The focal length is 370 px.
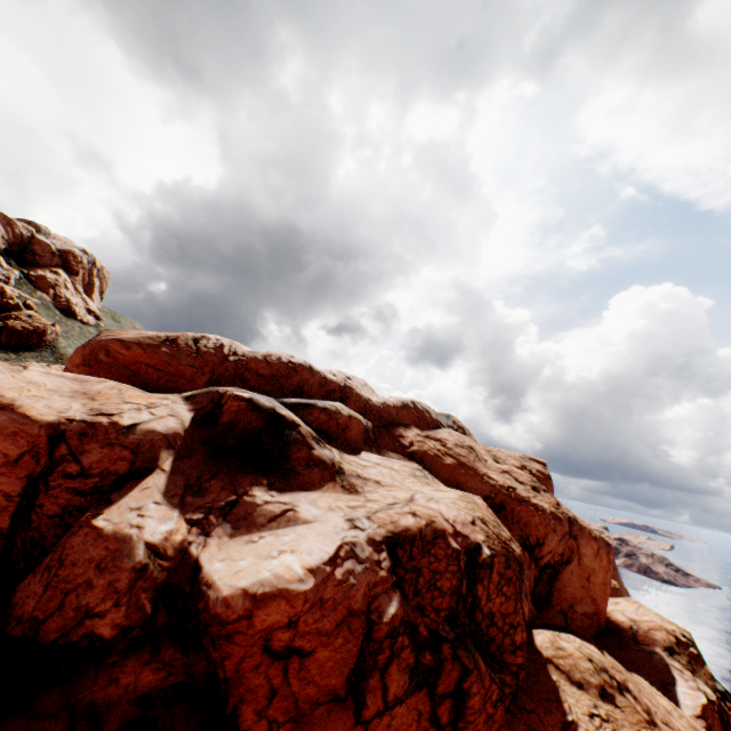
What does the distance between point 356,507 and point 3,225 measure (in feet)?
282

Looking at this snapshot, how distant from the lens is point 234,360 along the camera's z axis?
28.7 m

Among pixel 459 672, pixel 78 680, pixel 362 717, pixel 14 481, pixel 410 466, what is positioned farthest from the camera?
pixel 410 466

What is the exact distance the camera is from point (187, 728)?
457 inches

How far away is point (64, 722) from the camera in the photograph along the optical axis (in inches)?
396

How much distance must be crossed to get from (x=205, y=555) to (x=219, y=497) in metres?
3.23

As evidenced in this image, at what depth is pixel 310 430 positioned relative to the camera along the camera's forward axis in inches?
927

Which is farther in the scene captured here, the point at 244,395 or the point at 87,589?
the point at 244,395

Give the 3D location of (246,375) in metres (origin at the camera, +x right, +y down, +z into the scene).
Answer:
(-9.12, 0.74, 27.92)

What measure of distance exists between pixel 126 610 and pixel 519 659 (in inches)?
644

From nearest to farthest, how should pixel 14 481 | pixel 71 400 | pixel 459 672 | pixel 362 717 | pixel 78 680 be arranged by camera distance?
pixel 78 680
pixel 362 717
pixel 459 672
pixel 14 481
pixel 71 400

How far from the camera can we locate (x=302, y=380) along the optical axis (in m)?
28.6

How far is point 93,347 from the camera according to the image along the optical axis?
26.6 m

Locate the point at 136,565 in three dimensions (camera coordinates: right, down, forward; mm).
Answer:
(-8082, 7074, 12898)

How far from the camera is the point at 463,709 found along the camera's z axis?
13.8m

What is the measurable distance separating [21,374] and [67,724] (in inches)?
627

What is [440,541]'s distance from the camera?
53.9 feet

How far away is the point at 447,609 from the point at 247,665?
7.66m

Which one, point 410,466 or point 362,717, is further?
point 410,466

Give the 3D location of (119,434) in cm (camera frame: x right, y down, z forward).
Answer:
(-1179, 331, 1750)

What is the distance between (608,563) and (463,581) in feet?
87.5

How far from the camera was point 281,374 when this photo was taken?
28.3 metres

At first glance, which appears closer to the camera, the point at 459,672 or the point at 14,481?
the point at 459,672
